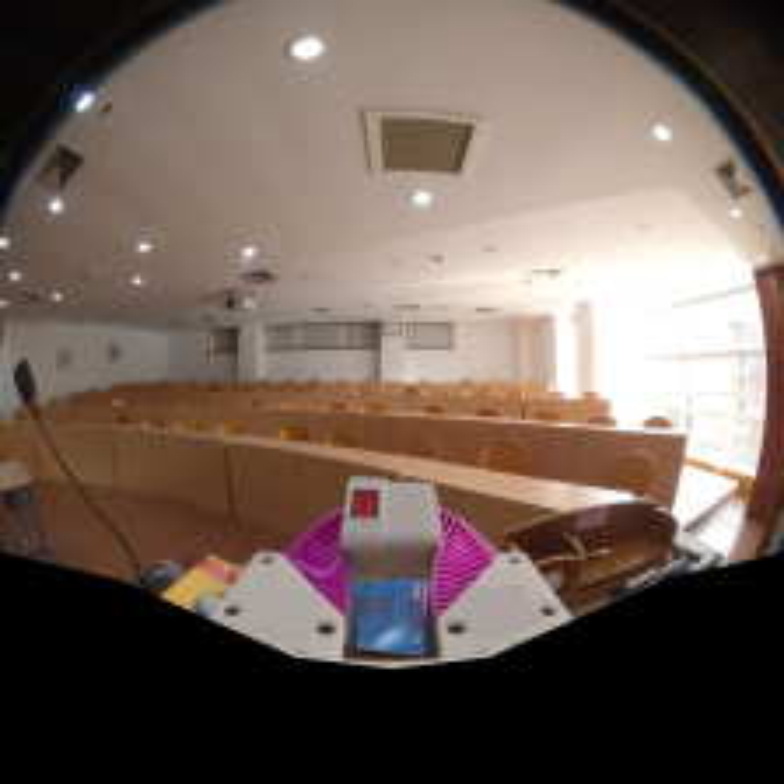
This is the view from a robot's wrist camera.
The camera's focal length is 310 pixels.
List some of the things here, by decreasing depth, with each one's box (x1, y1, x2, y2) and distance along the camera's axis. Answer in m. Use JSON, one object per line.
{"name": "ceiling projector", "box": [224, 290, 256, 312], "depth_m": 3.453}
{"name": "orange wooden chair", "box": [280, 424, 312, 441], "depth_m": 3.036}
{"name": "orange wooden chair", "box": [326, 430, 360, 448], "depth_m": 2.841}
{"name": "orange wooden chair", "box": [406, 438, 441, 462], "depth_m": 2.439}
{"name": "orange wooden chair", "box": [480, 438, 528, 476], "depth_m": 2.343}
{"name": "long wooden desk", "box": [0, 424, 630, 546], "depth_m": 2.214}
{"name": "orange wooden chair", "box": [606, 452, 654, 497], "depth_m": 1.505}
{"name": "yellow book", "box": [161, 553, 245, 616], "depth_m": 0.400}

